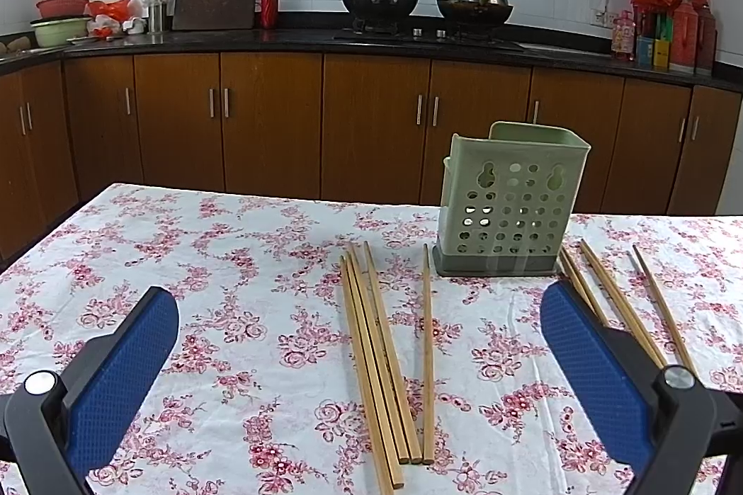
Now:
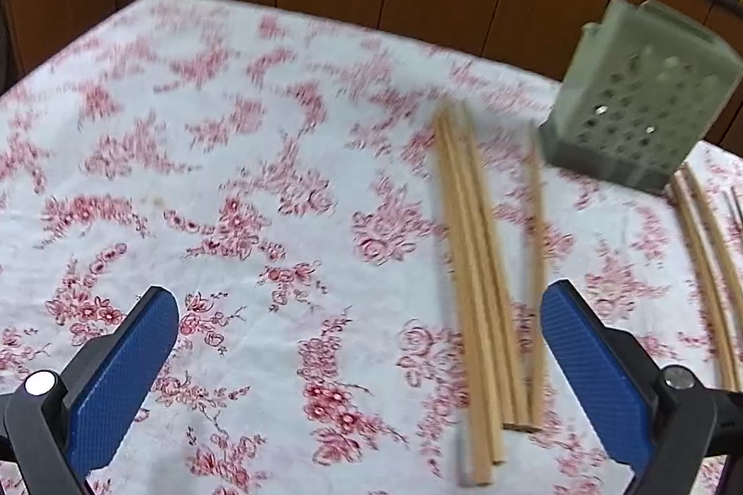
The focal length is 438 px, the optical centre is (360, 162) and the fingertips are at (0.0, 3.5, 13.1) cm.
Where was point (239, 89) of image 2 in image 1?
[189, 259]
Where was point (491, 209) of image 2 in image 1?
[385, 317]
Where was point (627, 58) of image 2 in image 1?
[476, 176]
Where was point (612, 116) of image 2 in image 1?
[480, 224]
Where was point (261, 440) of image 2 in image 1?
[221, 483]
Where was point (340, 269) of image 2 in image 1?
[270, 373]
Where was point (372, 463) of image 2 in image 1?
[301, 493]
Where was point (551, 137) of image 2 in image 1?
[440, 254]
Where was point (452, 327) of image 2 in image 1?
[356, 401]
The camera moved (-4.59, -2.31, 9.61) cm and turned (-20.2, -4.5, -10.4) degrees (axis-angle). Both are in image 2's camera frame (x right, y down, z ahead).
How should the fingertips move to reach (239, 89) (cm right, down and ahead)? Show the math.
In image 1: (189, 259)
Lens distortion: too large to triangulate
Estimated depth ≈ 32.7 cm
Right of the camera ≈ -9.4 cm
Down from the camera ≈ -5.7 cm
From the fingertips = (right, down, depth) - fingertips = (-9.4, -5.7, 32.7) - (0.0, 3.5, 13.1) = (-9.4, -9.2, 19.6) cm
Is that point where the fingertips would close? no
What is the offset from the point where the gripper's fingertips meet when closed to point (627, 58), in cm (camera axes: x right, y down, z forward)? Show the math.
In image 1: (476, 176)
Lens distortion: too large to triangulate
Estimated depth ≈ 25.3 cm
Right of the camera ≈ 18.3 cm
Down from the camera ≈ -7.1 cm
From the fingertips = (right, down, depth) - fingertips = (18.3, -7.1, 25.3) - (0.0, 3.5, 13.1) = (18.3, -10.6, 12.2) cm
Is that point where the fingertips would close? no
